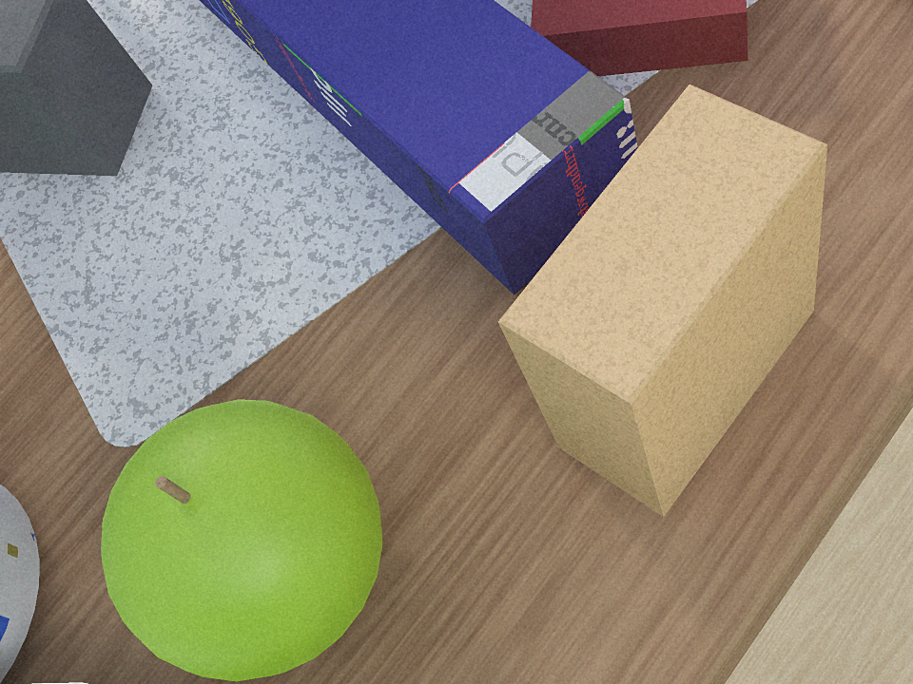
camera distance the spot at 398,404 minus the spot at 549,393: 0.06 metres
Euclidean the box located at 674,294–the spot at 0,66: 0.21 metres
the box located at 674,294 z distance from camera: 0.20 metres
